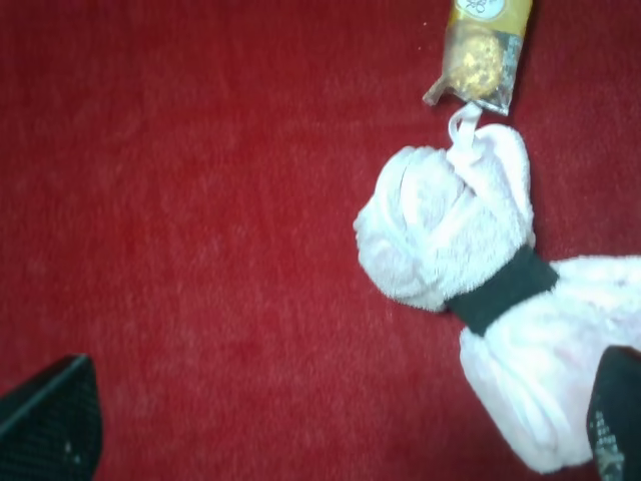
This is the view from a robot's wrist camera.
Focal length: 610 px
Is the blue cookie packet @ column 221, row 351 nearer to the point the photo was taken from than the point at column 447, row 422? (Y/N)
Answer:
This image doesn't seem to have a blue cookie packet in it.
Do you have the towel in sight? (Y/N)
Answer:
Y
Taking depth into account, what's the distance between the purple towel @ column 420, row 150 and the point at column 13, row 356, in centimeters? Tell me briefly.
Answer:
The camera can't see the purple towel from here.
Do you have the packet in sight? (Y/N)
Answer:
Y
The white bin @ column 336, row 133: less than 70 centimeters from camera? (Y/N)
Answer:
I can't find the white bin in this picture.
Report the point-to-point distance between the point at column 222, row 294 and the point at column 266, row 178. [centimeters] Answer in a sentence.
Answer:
Measured point to point, the point at column 222, row 294 and the point at column 266, row 178 are 7.8 centimeters apart.
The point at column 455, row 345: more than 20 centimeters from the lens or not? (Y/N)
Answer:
Y
